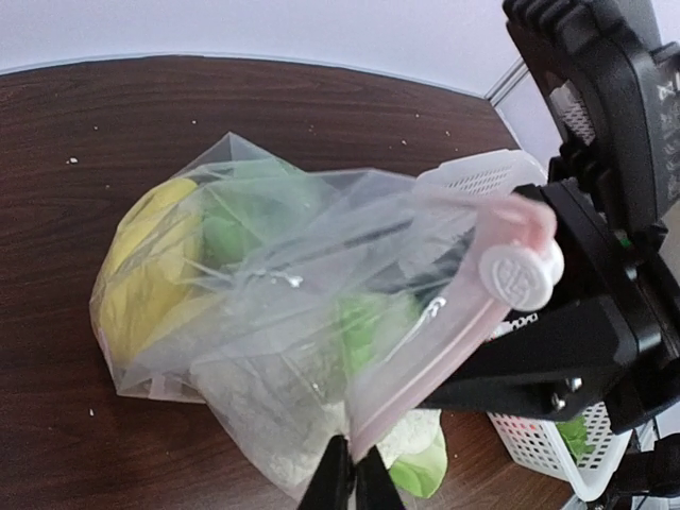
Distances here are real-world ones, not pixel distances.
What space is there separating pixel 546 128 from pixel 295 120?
1.770ft

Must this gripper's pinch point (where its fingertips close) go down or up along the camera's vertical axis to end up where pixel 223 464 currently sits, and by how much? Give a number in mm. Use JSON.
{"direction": "down", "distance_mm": 96}

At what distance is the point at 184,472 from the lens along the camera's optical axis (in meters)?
0.213

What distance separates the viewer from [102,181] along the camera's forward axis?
10.93 inches

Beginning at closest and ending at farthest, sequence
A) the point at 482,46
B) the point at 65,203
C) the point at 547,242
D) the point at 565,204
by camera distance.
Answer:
the point at 547,242 → the point at 565,204 → the point at 65,203 → the point at 482,46

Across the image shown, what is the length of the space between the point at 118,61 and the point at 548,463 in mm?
663

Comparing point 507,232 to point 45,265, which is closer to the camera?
point 507,232

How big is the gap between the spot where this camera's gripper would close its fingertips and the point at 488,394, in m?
0.051

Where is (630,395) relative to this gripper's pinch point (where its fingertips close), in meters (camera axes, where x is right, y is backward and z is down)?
(0.102, -0.004, -0.005)

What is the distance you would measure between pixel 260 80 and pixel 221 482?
45.4cm

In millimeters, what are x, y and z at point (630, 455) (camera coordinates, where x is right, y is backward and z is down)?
(429, -375, 289)

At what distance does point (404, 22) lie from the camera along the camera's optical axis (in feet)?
1.606

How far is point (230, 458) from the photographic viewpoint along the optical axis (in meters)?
0.232

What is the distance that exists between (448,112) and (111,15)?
55.6 cm

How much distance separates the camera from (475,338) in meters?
0.083

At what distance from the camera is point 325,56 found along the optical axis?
51.3 centimetres

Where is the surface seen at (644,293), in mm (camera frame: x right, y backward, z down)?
(94, -87, 9)

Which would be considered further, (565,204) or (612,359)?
(565,204)

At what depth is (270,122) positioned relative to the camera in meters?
0.393

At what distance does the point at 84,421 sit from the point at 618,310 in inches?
12.25

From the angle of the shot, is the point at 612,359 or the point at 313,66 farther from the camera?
the point at 313,66

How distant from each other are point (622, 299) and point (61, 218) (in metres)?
0.378

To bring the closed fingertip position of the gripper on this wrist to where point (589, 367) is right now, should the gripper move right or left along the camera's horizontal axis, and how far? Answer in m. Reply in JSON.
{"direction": "right", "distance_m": 0.065}

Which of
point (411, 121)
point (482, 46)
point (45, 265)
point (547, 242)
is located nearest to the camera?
point (547, 242)

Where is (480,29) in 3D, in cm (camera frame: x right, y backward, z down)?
(24.4, -53.4, -43.8)

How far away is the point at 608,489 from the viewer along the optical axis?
1.169ft

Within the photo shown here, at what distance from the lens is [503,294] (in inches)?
3.04
